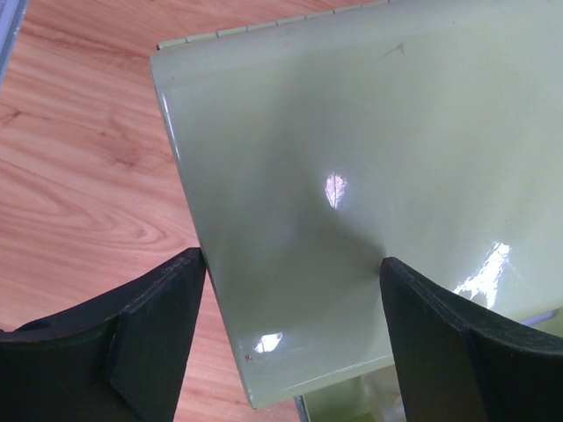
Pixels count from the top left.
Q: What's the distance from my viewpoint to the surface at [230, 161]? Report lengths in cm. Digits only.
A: 13.1
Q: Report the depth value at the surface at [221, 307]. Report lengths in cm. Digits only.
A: 14.1
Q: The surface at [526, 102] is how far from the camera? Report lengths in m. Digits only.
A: 0.146
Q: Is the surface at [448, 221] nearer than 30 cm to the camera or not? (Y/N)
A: Y
